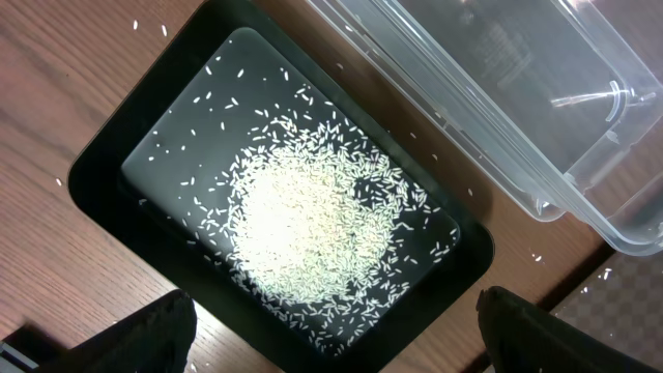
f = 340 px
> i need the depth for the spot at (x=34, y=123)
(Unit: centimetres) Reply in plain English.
Looks like 26.5 cm.
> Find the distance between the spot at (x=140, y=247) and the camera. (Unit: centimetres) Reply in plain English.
Roughly 25.7 cm from the viewpoint.
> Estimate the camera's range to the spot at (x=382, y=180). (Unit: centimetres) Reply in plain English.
Roughly 27.4 cm from the viewpoint.
